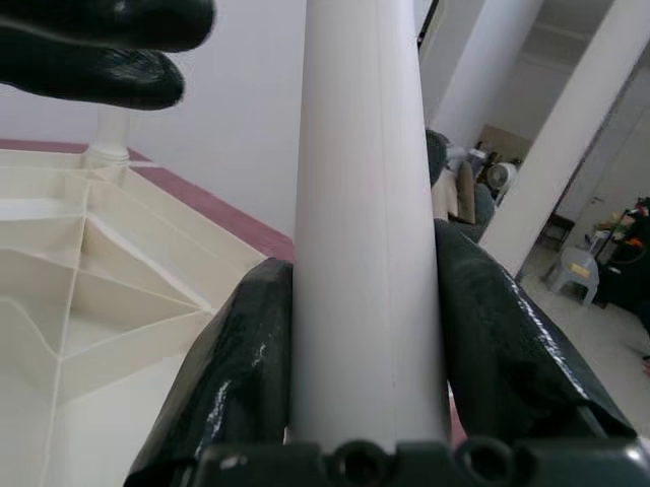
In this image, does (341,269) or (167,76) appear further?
(167,76)

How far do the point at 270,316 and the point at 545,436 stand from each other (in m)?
0.05

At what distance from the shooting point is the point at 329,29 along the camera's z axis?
9.3 cm

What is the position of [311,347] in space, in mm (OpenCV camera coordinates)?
(-3, 22, 73)

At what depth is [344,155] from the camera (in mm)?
83

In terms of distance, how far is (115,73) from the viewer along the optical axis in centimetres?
11.1

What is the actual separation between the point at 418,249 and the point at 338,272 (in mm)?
16

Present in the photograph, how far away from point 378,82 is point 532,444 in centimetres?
7.2

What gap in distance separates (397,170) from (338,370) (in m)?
0.04

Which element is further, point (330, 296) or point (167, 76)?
point (167, 76)

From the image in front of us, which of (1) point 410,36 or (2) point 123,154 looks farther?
(2) point 123,154

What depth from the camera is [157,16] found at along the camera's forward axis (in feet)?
0.29

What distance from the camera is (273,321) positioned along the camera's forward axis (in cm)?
6.9

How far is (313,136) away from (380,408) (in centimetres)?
5.5

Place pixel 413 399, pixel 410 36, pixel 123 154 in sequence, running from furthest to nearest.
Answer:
1. pixel 123 154
2. pixel 410 36
3. pixel 413 399

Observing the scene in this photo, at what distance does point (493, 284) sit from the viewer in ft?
0.22

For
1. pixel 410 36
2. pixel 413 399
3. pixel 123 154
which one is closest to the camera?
pixel 413 399

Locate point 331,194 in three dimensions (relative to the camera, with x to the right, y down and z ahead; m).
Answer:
(0.001, -0.006, 0.082)

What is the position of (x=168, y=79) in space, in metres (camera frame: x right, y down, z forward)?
(-0.044, -0.040, 0.112)

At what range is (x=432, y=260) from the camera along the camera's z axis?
79 millimetres

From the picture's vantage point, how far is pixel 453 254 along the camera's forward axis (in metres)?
0.08

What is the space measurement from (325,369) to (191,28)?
0.08 metres

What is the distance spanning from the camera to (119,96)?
0.12 m
